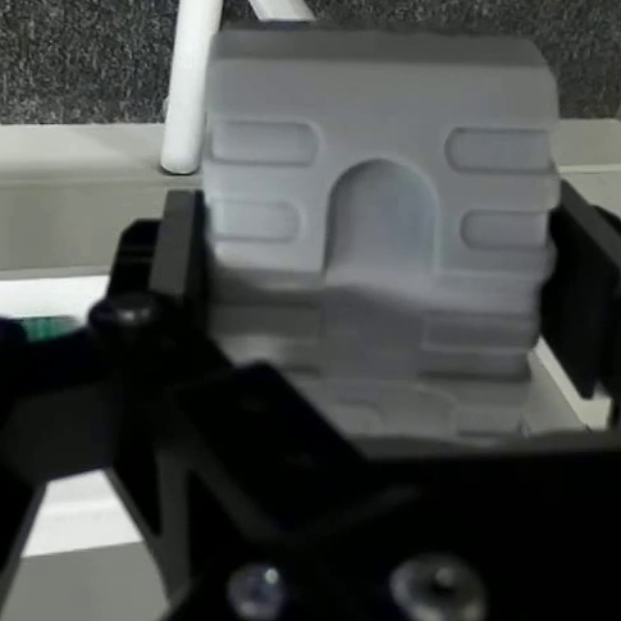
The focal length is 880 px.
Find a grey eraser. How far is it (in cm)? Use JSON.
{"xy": [382, 210], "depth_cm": 15.7}
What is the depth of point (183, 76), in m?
0.848
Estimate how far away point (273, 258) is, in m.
0.157
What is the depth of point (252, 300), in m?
0.160
